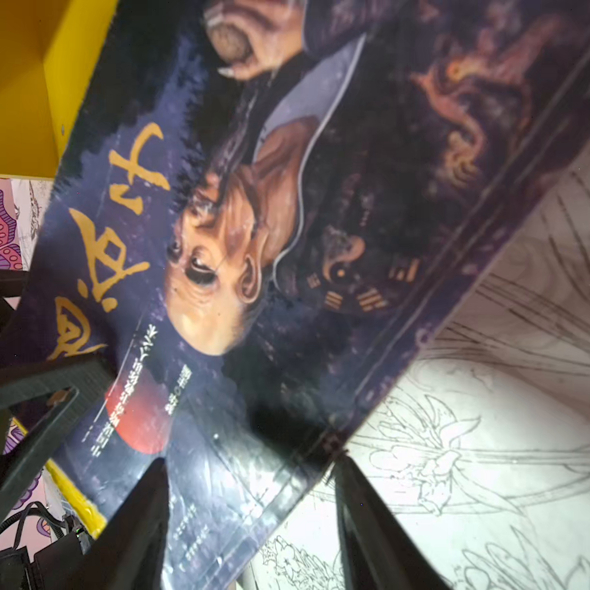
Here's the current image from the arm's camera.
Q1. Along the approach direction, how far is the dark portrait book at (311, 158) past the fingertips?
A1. 2.7cm

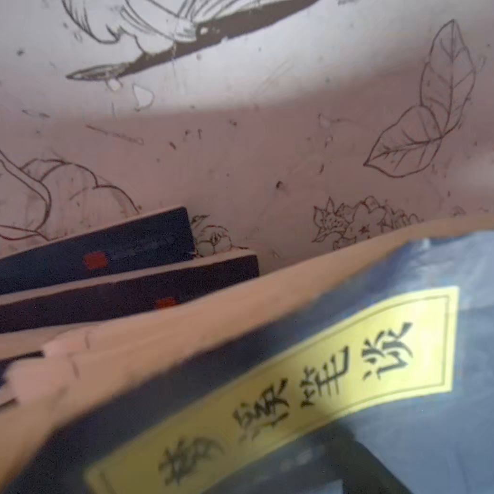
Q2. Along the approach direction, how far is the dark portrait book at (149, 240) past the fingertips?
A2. 4.3cm

